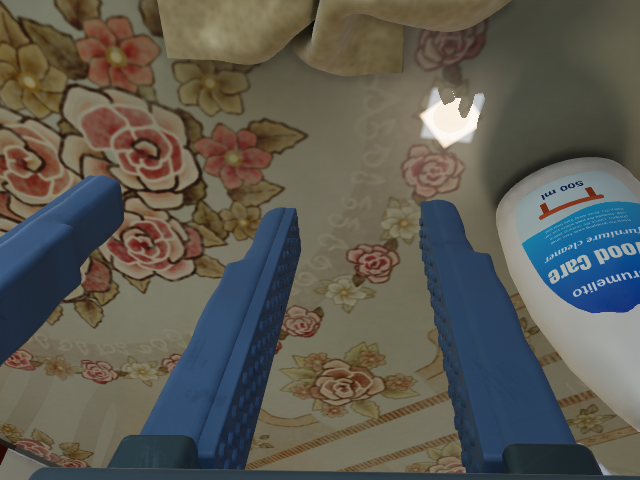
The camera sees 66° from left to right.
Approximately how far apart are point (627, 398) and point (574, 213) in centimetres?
11.3

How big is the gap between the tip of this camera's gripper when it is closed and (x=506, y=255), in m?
0.204

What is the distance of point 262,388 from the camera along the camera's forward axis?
4.34 inches

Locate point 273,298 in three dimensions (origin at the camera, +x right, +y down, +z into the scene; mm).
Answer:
(-12, 15, 124)

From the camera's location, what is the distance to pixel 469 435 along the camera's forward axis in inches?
3.16

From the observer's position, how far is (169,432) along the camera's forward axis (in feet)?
0.267

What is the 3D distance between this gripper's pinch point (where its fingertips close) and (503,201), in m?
0.227

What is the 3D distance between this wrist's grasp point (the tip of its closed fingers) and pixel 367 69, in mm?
174

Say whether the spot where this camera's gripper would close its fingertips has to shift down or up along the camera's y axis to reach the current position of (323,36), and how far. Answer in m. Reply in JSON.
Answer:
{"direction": "up", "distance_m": 0.105}

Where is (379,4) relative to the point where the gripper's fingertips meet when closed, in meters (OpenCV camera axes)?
(0.016, -0.113, 0.077)

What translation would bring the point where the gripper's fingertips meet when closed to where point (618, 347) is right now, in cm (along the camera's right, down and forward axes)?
(13.3, 5.7, 7.3)

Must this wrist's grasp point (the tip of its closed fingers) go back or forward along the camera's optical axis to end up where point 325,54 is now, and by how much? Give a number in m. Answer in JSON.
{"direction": "forward", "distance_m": 0.112}

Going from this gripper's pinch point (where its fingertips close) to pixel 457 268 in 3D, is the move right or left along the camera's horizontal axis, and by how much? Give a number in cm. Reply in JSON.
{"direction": "right", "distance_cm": 2.0}

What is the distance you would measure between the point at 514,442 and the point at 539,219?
267 mm

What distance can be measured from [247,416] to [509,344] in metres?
0.052

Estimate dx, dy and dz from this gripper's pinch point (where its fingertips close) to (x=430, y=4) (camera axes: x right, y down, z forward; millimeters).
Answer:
(43, -116, 83)

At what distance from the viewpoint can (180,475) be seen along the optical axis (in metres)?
0.062

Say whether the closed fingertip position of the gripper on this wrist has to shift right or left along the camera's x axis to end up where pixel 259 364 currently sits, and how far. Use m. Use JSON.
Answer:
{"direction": "left", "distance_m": 0.026}

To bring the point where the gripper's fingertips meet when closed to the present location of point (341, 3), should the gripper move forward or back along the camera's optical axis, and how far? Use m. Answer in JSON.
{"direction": "forward", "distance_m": 0.077}

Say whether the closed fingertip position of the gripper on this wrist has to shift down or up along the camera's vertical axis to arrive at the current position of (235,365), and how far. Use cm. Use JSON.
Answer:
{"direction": "down", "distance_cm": 2.9}
